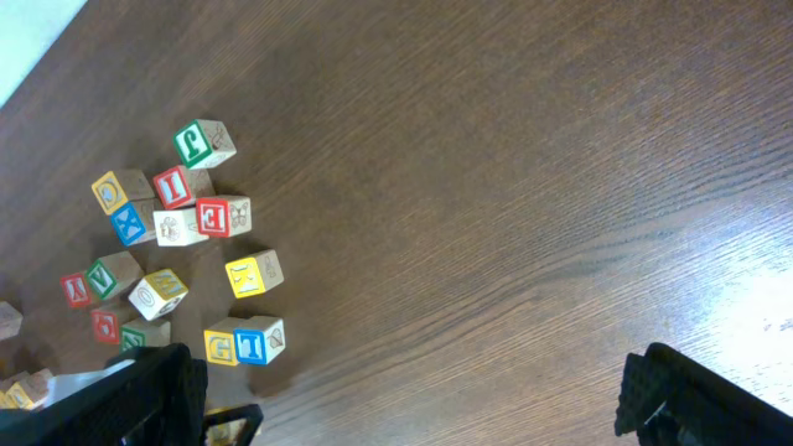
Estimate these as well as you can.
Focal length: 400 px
1. Would turning the camera left reduce the error in centring the green-faced cube at (202,140)?
Yes.
2. After exchanging the two side halves of this picture, would the right half contain the green-faced cube at (202,140)?
Yes.
